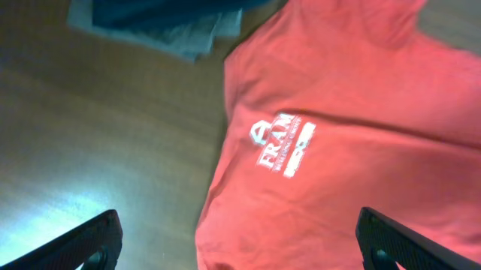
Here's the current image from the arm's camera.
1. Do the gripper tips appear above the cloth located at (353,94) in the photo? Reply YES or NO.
NO
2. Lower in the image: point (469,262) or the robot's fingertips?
point (469,262)
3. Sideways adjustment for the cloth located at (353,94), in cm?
right by 19.3 centimeters
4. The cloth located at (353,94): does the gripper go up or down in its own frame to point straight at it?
down
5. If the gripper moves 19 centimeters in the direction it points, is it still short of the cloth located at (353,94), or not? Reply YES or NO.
YES
